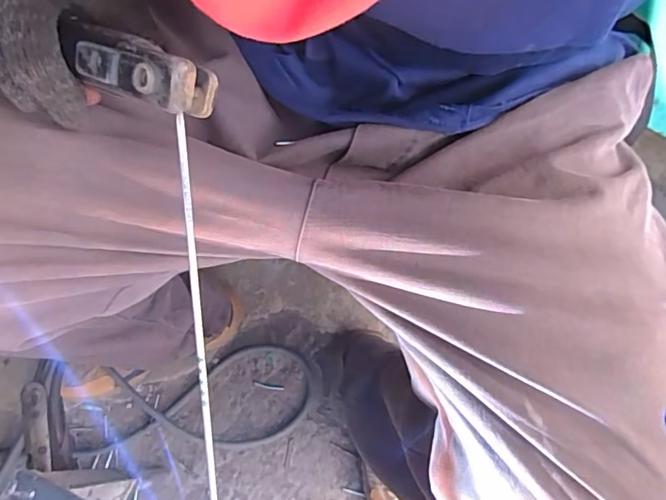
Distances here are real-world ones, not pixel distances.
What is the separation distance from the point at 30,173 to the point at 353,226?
190mm

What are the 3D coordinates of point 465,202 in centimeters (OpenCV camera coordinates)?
(7.6, -2.7, 30.6)

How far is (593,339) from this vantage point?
0.283 meters

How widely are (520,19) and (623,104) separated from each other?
13.8 cm

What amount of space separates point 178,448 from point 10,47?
0.567m

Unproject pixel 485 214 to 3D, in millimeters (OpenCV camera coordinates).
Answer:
(87, -20, 304)

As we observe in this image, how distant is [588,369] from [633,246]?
8.1 centimetres

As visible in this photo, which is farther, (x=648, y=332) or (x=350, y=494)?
(x=350, y=494)

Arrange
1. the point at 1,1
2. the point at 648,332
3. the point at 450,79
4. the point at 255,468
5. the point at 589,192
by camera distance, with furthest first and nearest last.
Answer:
1. the point at 255,468
2. the point at 450,79
3. the point at 589,192
4. the point at 648,332
5. the point at 1,1

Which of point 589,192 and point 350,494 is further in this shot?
point 350,494

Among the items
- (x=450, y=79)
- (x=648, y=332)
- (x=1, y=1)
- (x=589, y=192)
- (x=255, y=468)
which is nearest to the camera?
(x=1, y=1)

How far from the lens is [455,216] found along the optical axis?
30.2 centimetres

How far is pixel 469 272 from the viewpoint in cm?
29.6

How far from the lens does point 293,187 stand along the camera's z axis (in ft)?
0.996

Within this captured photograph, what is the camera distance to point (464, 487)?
1.024ft

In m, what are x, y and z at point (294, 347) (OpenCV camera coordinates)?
(-0.058, 0.142, 0.734)

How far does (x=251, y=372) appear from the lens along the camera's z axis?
2.337 feet

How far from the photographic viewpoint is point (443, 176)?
0.356 meters

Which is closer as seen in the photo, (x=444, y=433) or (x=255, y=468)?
(x=444, y=433)

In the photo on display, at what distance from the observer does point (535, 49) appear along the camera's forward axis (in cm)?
30.1

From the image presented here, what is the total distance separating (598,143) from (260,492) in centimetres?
56.5

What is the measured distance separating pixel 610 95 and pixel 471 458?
251mm

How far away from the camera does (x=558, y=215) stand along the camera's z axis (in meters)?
0.308
